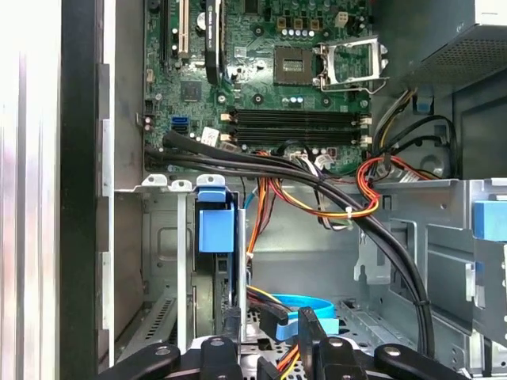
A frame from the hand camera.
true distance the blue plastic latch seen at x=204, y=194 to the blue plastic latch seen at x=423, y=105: 30.4 cm
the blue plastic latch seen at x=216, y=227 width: 2.1 cm
